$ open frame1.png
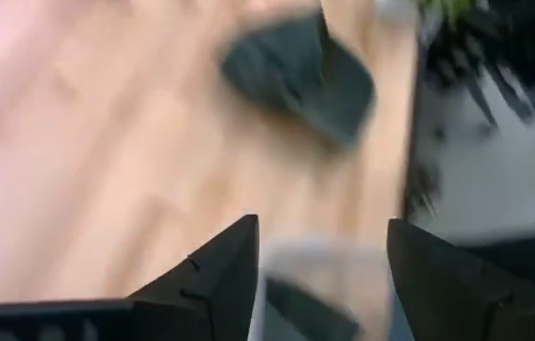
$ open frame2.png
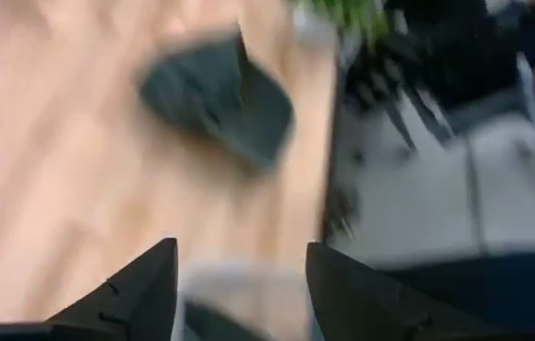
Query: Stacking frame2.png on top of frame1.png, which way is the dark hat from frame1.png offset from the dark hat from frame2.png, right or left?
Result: right
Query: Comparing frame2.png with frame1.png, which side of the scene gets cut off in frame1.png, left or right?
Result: right
